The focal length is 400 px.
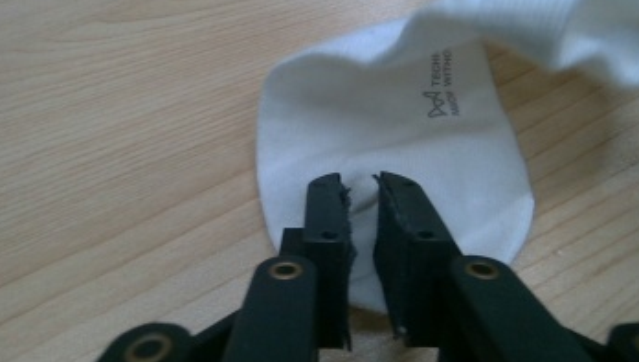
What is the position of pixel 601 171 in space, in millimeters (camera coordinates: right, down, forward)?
(84, -3, 118)

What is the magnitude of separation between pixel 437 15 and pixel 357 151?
0.04 metres

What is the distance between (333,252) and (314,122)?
4.6 cm

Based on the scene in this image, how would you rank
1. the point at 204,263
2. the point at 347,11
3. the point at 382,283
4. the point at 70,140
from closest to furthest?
the point at 382,283 → the point at 204,263 → the point at 70,140 → the point at 347,11

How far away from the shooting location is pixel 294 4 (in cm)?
16.4

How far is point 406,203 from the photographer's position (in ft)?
0.27

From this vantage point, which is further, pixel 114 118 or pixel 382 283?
pixel 114 118

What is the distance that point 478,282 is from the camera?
0.06 meters

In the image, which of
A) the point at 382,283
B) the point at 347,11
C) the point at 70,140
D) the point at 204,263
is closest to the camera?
the point at 382,283

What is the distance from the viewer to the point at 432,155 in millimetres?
102

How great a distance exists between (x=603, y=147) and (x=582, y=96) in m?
0.02

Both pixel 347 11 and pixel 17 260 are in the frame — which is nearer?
pixel 17 260

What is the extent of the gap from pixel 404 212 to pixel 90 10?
0.555ft

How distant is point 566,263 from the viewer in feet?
0.34

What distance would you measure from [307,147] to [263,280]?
1.95 inches

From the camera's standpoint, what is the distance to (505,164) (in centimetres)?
10.1

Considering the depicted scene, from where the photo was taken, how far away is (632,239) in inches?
4.22

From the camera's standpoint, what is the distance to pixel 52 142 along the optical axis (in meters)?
0.14

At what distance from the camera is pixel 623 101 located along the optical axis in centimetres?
13.0

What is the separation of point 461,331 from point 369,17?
0.426ft

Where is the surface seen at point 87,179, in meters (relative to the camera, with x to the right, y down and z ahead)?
(-0.075, -0.001, 0.128)

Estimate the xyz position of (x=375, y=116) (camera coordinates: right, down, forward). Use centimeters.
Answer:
(1.5, -1.7, 10.6)
